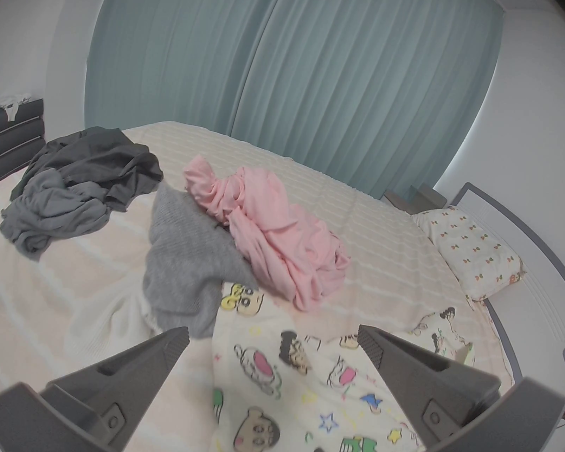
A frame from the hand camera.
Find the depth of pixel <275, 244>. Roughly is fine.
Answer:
About 0.24 metres.
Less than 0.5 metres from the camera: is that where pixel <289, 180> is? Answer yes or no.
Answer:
No.
